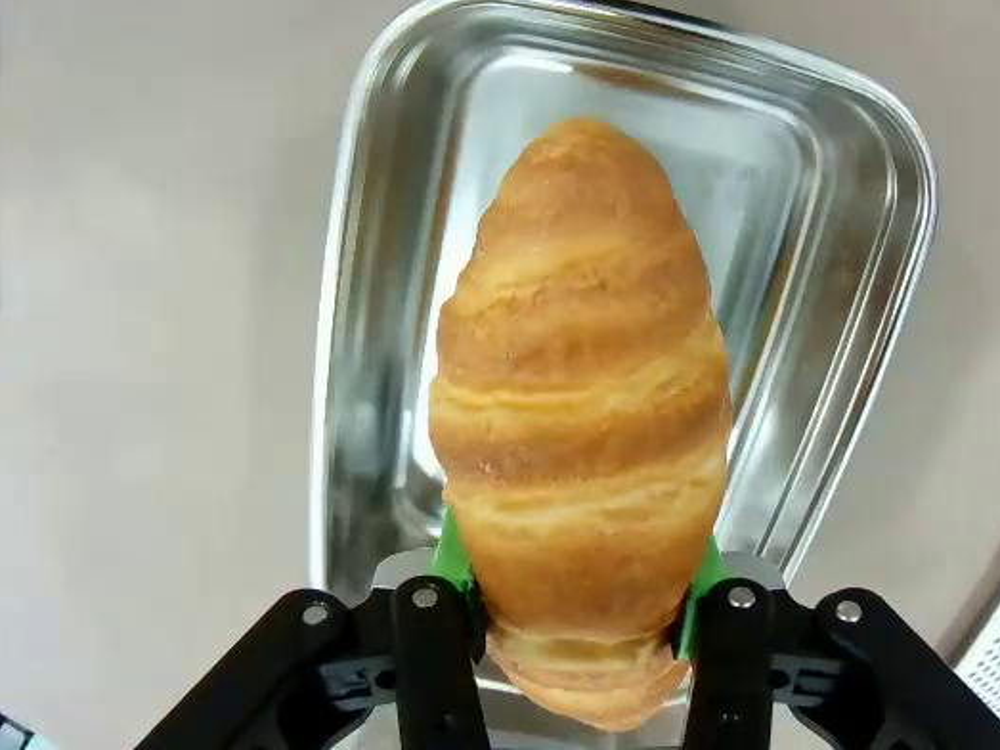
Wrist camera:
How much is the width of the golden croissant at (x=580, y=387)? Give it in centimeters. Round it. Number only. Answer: 5
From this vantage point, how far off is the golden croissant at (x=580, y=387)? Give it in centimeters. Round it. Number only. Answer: 10
